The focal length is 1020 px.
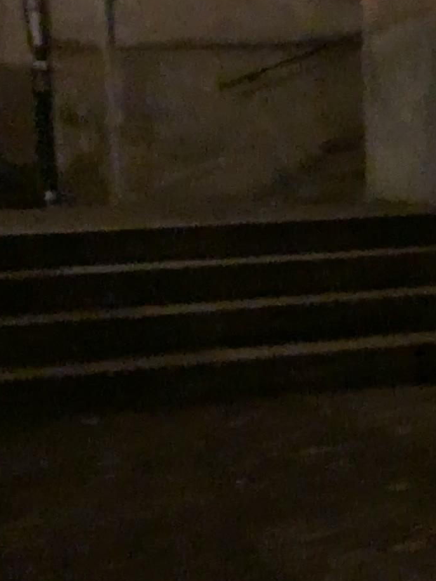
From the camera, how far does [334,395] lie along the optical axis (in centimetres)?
356

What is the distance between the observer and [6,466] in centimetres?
282

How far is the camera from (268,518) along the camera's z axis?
2.25 metres

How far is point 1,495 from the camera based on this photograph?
2553 millimetres

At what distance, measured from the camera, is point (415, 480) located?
8.10 ft

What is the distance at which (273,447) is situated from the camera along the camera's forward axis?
2.90m

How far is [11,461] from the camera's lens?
2.87 meters

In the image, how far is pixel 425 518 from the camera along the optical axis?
217cm
